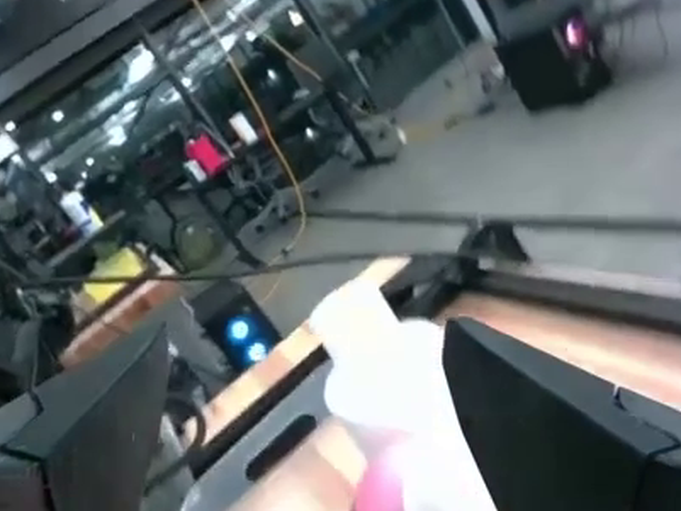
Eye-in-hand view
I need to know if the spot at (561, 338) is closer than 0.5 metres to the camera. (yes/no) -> Yes
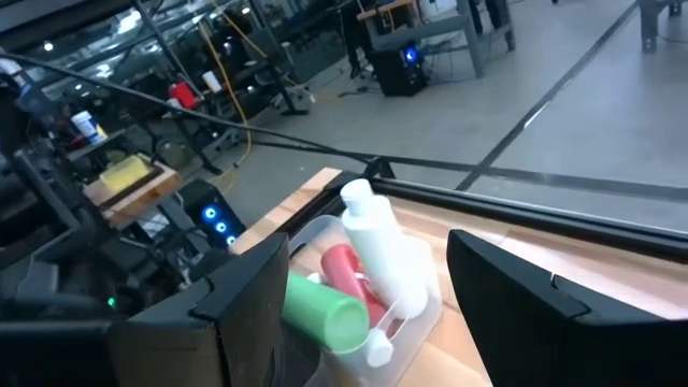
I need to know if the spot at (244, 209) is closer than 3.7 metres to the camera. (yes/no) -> Yes
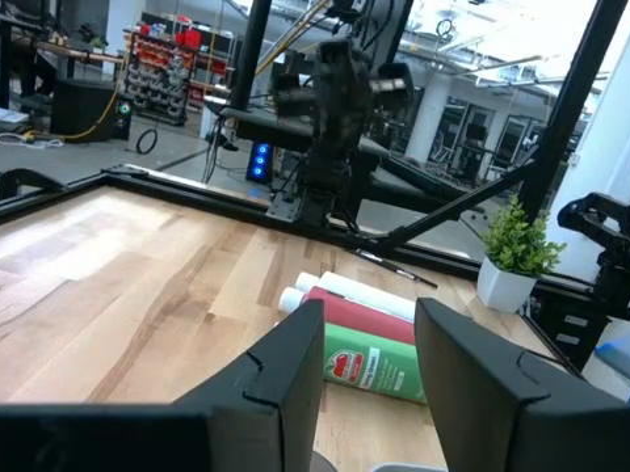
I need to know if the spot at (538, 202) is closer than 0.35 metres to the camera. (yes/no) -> No
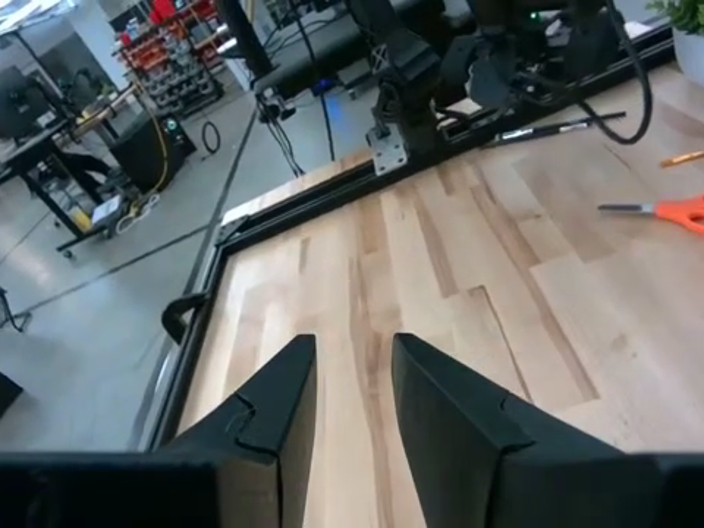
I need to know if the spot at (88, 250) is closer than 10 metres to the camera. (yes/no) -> Yes
